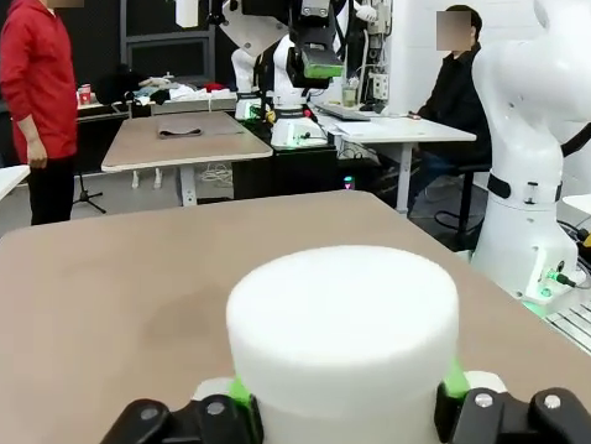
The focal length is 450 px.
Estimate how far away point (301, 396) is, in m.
0.09
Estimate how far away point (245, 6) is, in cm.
32.8
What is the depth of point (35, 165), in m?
1.40
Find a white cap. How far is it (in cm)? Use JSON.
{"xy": [343, 329], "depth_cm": 9.7}
